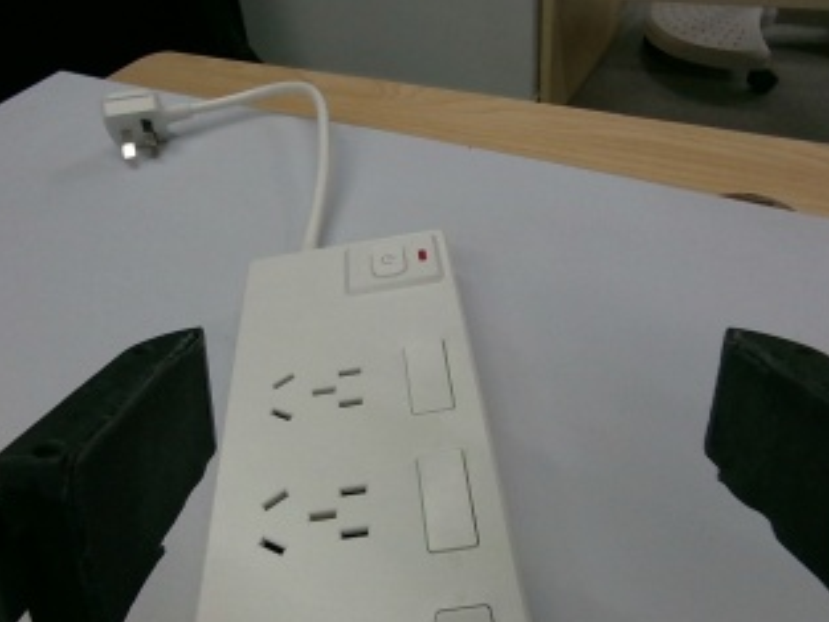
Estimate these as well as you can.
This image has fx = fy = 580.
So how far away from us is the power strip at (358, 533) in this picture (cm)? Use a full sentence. The power strip at (358, 533) lies at roughly 15.7 cm from the camera.
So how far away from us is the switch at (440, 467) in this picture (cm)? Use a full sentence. The switch at (440, 467) lies at roughly 16.7 cm from the camera.
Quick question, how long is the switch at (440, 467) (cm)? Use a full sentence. In the real world, the longest dimension of the switch at (440, 467) is about 2.7 cm.
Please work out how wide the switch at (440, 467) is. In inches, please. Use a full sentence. For the switch at (440, 467), the width is 0.5 in.
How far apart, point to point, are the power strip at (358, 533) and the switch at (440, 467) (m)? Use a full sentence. Measured in 3D, the distance from the power strip at (358, 533) to the switch at (440, 467) is 0.029 m.
